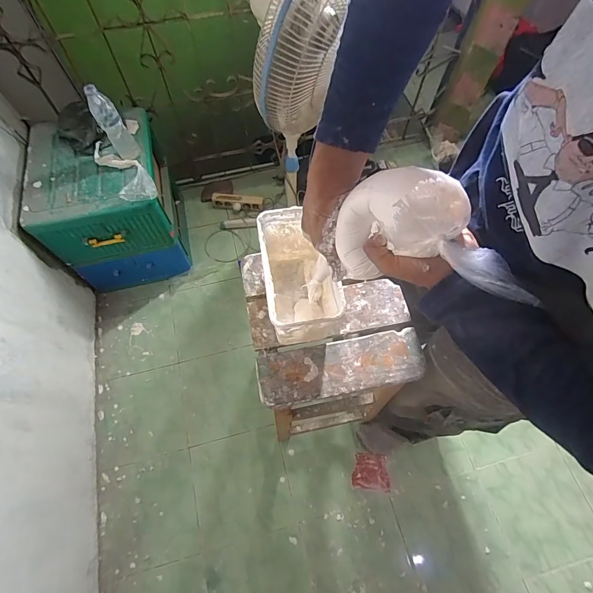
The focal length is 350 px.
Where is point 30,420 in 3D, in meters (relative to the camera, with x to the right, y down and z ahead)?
(-0.703, 0.327, 0.914)

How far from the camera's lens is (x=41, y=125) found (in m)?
1.131

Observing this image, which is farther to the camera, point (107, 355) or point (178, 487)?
point (107, 355)

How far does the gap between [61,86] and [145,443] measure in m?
1.188

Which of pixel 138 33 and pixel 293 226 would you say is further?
pixel 138 33

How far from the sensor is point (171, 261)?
135.2cm

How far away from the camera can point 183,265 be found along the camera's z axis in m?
1.406

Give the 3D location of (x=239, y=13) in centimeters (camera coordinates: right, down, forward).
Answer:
(-17.8, -87.9, 105.8)

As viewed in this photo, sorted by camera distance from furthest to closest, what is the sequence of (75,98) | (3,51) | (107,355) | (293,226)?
(107,355) → (75,98) → (3,51) → (293,226)

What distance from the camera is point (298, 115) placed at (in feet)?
2.585

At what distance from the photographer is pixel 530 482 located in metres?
1.157

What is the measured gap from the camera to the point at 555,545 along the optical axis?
1088mm

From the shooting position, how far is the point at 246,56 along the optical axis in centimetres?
123.7

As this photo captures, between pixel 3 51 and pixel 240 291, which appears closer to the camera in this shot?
pixel 3 51

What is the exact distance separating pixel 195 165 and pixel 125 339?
807 millimetres

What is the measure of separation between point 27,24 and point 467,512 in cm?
191.1

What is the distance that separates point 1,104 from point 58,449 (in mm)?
1040

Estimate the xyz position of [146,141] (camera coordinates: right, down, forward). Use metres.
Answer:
(-0.500, -0.517, 1.136)

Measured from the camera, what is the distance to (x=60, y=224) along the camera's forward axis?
100.5 centimetres

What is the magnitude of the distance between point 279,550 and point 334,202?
3.673 ft

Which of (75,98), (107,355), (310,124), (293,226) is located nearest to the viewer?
(293,226)

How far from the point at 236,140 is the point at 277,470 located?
130.9 centimetres

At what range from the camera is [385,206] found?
32.9 centimetres
